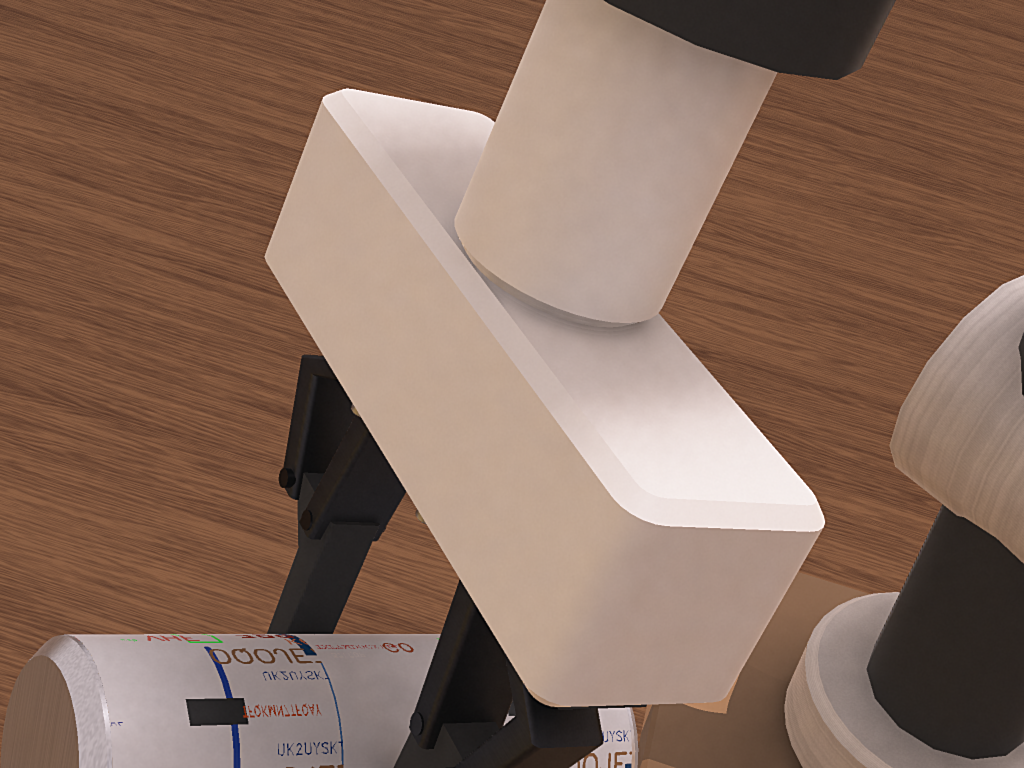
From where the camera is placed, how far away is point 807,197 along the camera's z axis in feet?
7.513

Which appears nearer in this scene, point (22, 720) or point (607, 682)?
point (607, 682)

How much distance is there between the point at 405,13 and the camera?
2442 millimetres

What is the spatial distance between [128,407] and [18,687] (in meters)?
1.364

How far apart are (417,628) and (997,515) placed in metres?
0.994

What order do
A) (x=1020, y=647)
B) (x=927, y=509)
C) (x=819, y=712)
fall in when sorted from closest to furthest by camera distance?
(x=1020, y=647) < (x=819, y=712) < (x=927, y=509)

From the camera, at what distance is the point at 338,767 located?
1.234 ft

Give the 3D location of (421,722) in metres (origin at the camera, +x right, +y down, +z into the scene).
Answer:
(-0.018, 0.066, 0.358)

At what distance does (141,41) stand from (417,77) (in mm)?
341

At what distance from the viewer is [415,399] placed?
34.5 centimetres

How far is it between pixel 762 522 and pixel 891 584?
149.7 cm

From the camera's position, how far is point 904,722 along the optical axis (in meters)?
0.701

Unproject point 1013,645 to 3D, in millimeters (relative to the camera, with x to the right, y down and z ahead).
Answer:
(180, 94, 662)

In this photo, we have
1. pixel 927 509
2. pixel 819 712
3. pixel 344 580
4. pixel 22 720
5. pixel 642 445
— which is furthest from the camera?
pixel 927 509

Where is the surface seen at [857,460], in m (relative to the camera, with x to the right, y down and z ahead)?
(0.354, 0.078, 1.894)

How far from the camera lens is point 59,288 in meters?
1.836

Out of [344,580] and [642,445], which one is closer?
[642,445]

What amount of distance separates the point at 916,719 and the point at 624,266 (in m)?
0.421

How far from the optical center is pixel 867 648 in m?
0.734

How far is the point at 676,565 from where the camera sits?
0.298 m

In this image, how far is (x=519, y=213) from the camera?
0.325 m

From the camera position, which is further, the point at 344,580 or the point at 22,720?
the point at 344,580

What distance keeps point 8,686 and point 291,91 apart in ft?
3.250
